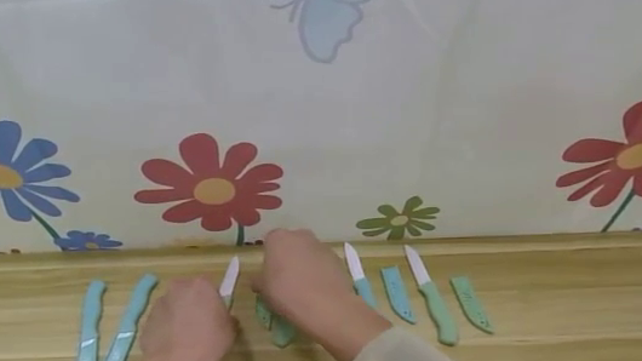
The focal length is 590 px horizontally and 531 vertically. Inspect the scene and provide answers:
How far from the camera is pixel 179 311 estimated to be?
1.597 ft

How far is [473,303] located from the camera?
2.041 feet

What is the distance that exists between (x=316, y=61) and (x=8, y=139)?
11.17 inches

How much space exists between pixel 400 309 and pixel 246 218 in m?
0.197

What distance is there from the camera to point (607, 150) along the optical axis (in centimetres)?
61.8

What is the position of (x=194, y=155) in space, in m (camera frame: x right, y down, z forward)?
(-0.121, -0.026, 0.568)

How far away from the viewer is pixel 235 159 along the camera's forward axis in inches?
22.69

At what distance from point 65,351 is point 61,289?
0.312 feet

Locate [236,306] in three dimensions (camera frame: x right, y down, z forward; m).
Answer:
(-0.089, 0.146, 0.607)

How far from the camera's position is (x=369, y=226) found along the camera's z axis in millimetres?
683

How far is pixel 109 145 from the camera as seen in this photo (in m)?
0.545

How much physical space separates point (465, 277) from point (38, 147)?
458 mm

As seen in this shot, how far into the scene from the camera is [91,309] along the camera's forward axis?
60.1cm

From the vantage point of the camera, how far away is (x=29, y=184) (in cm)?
57.7

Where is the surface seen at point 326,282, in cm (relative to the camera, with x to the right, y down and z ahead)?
(0.5, 9.4, 49.2)

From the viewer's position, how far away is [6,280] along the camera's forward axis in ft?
2.104

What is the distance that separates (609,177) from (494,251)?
0.143m
